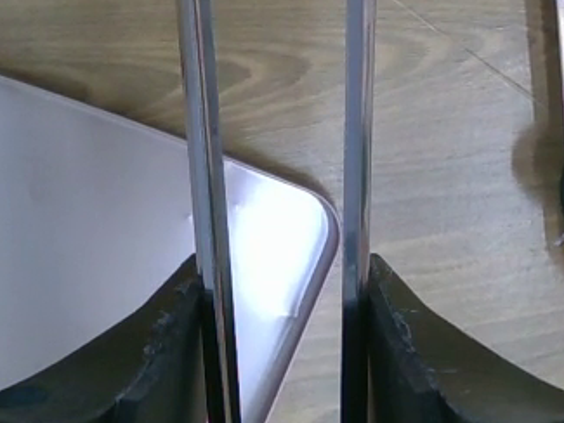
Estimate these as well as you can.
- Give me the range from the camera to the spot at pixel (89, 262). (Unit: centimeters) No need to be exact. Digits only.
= 28
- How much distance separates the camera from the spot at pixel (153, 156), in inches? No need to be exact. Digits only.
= 11
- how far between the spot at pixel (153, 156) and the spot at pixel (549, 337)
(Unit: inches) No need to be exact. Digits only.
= 8
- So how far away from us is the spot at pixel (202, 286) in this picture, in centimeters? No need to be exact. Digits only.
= 13
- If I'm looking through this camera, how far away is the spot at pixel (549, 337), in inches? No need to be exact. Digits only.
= 12
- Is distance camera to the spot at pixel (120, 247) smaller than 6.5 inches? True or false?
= false
